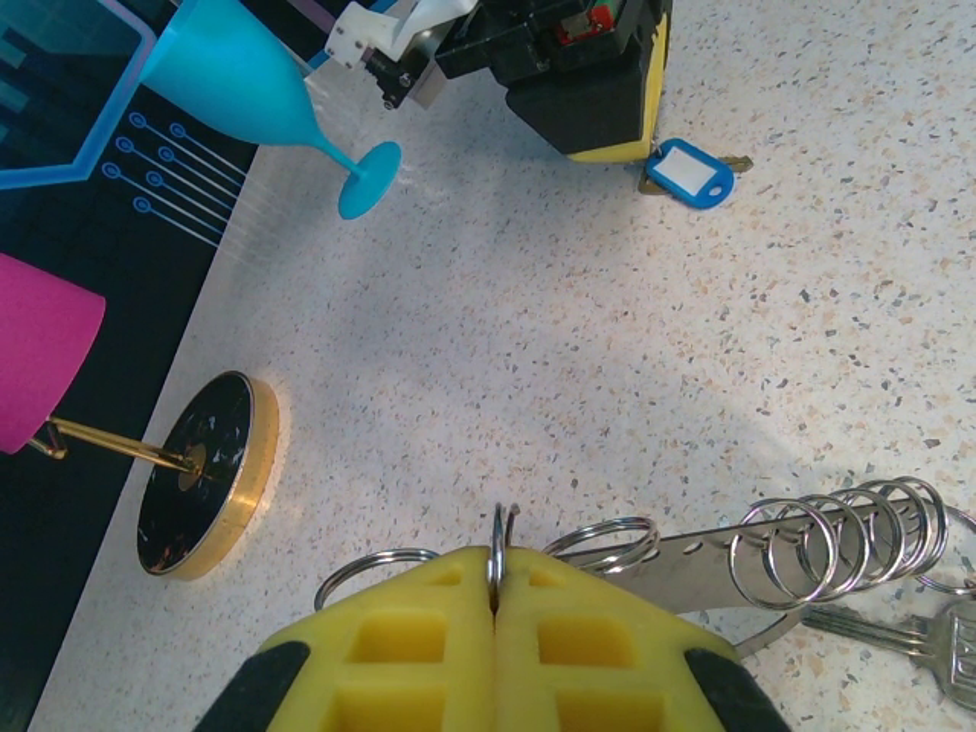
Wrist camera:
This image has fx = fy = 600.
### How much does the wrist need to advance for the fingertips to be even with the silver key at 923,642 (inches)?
Estimated 1.4 in.

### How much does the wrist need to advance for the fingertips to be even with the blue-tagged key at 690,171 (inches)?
Estimated 8.1 in.

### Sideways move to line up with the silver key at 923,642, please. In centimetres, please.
Approximately 11.0 cm right.

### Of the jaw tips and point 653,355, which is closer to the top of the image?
Point 653,355 is nearer the top of the image than the jaw tips.

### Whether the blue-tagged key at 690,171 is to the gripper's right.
yes

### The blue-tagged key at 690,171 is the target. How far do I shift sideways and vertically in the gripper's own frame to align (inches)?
Move the gripper 3.3 in right and 1.2 in up.

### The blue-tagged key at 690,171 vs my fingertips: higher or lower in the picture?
The blue-tagged key at 690,171 is higher in the picture.

